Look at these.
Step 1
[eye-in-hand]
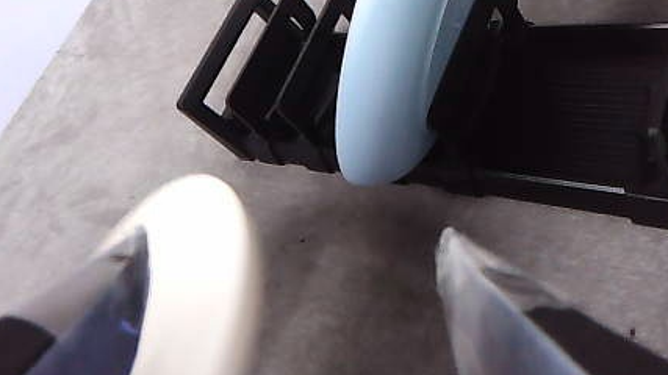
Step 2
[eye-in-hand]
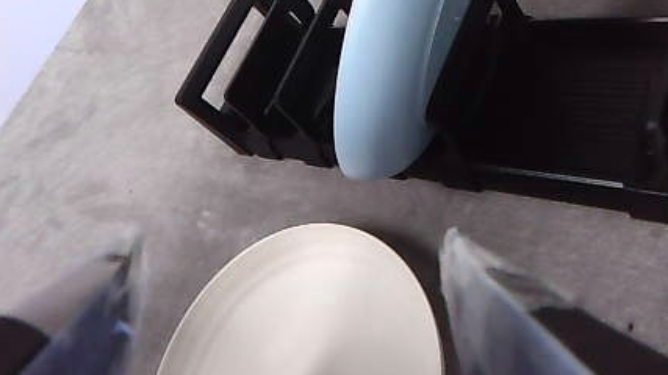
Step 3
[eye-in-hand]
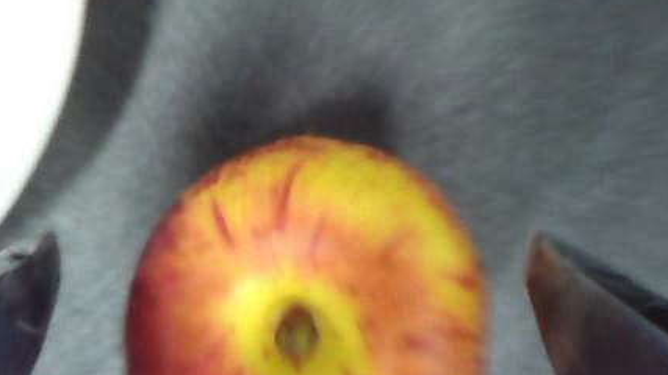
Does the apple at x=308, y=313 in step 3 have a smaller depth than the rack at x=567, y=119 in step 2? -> Yes
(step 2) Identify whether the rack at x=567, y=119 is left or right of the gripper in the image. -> Right
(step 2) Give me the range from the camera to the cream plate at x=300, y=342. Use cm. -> 42.9 centimeters
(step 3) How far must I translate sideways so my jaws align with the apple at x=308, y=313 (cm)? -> Right 0.2 centimeters
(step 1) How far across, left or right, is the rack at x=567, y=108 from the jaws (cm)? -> Right 15.6 centimeters
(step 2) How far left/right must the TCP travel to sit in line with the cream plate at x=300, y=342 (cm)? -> Right 0.3 centimeters
